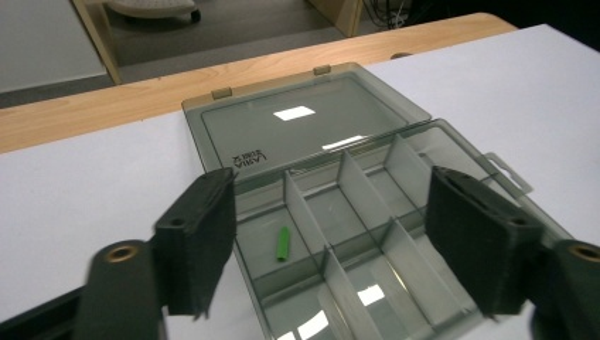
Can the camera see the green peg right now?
yep
